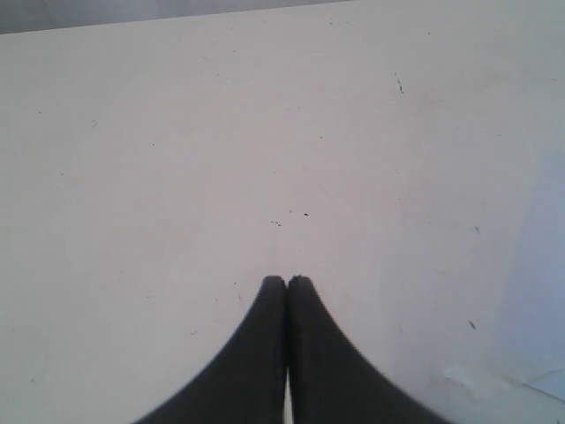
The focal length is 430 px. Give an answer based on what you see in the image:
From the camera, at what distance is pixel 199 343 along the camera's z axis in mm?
260

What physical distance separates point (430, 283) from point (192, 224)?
0.582ft

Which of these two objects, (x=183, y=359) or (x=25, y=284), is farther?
(x=25, y=284)

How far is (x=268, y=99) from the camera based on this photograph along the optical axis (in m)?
0.468

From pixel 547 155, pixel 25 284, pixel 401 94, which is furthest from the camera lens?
pixel 401 94

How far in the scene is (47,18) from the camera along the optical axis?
70.5cm

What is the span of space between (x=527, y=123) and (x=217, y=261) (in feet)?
0.983

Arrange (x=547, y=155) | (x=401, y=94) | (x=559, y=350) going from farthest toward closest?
(x=401, y=94) → (x=547, y=155) → (x=559, y=350)

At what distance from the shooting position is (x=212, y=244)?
1.048ft

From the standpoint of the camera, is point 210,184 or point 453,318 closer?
point 453,318

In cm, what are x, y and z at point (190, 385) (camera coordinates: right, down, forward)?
(-1.4, 3.0, 6.9)

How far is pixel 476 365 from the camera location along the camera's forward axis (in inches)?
9.17

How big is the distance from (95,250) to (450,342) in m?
0.251

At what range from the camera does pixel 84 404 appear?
0.241m

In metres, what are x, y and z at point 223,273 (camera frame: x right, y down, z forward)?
(-0.039, 0.056, 0.298)

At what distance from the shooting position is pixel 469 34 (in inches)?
21.11

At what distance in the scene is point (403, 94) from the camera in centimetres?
44.9

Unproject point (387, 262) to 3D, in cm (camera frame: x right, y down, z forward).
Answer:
(7.0, 4.7, 29.0)

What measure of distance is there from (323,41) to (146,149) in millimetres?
278

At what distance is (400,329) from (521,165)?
186 millimetres

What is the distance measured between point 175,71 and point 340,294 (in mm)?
386

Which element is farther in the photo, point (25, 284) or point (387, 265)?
point (25, 284)

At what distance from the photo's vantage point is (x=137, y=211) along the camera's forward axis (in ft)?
1.168
